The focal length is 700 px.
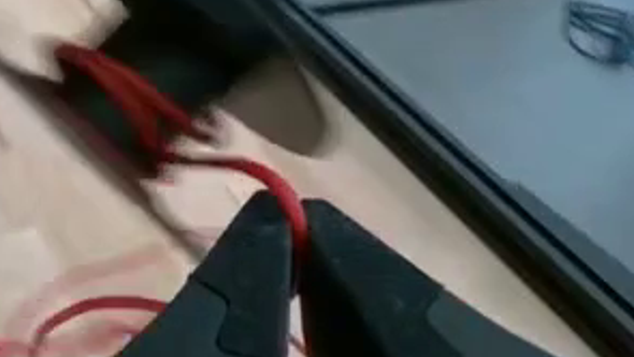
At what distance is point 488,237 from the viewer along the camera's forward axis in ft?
1.10

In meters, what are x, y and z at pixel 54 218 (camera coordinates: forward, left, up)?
(0.277, 0.107, -0.017)

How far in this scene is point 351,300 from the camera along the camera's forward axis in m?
0.08

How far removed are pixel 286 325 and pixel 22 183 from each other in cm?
24.8

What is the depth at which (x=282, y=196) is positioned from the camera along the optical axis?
0.346 feet

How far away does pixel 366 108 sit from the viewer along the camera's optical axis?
0.38 metres

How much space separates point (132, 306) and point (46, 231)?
0.160 feet

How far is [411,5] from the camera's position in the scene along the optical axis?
7.422 ft

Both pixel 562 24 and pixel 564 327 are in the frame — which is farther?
pixel 562 24

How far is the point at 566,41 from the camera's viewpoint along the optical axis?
2.33 meters

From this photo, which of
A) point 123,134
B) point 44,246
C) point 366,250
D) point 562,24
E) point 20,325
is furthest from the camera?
point 562,24

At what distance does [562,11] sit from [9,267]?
99.52 inches

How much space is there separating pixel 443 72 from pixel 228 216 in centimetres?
175.8

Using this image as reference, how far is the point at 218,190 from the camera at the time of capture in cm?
31.5

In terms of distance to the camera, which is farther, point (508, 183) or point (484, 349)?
point (508, 183)

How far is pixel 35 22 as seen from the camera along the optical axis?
1.225 ft

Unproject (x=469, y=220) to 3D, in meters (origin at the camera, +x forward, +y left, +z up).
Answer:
(0.342, -0.070, -0.019)
